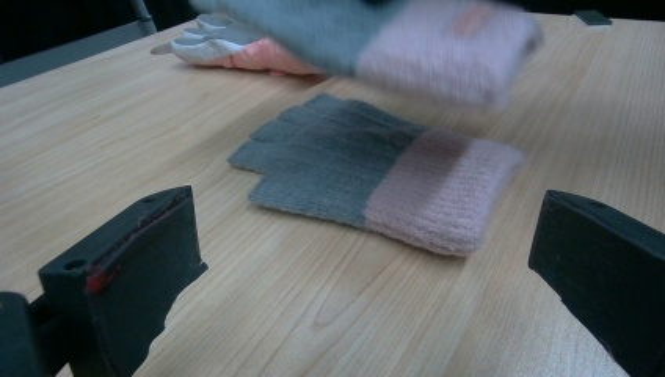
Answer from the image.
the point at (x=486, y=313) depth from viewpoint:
5.1 in.
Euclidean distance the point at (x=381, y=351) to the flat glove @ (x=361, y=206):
2.6 in.
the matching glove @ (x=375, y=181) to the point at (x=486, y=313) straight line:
3.1 in.
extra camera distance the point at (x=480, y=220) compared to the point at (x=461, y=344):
1.1 in.
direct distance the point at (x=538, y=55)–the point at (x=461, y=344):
11.4 in.
